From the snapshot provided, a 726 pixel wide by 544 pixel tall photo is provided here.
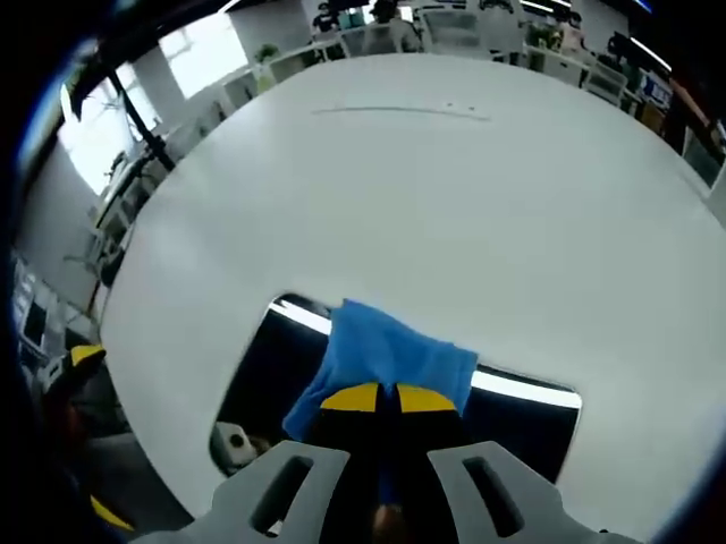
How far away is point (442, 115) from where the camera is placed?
0.273 metres

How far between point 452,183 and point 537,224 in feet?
0.282

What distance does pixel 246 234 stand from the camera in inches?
8.49

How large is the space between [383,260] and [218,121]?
195.24 inches

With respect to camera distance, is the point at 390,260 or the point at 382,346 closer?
the point at 382,346

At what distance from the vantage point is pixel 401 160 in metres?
0.227

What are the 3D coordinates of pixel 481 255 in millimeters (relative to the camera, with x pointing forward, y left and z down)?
(162, -75, -16)

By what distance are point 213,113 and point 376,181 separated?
490.1 centimetres

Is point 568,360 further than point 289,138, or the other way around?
point 289,138

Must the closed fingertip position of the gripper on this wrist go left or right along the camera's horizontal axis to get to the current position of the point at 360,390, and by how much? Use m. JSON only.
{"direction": "left", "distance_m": 0.019}

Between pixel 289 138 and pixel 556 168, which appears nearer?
pixel 556 168

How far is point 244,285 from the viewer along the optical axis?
0.185 m

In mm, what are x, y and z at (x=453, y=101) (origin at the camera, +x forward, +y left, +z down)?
(296, -123, -287)

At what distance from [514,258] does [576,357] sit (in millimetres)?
87

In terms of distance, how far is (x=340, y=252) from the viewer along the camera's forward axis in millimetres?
183

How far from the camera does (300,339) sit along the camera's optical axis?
0.150 meters

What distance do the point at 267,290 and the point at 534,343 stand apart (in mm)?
199

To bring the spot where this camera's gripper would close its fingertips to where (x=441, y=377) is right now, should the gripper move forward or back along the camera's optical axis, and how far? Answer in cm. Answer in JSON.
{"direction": "back", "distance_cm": 2.3}

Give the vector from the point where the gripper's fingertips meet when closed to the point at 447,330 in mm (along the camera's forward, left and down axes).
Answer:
(14, -32, -23)

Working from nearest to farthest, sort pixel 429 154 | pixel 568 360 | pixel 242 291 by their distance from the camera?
pixel 568 360 < pixel 242 291 < pixel 429 154

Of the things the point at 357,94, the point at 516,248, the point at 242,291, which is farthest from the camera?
the point at 357,94

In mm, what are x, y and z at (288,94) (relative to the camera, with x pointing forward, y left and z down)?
(473, 240, -496)

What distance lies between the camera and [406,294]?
6.23 inches

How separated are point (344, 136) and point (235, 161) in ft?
0.644

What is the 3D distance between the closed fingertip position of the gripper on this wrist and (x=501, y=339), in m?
0.069

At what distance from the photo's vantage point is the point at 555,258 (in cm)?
15.0

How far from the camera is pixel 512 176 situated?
0.196 m
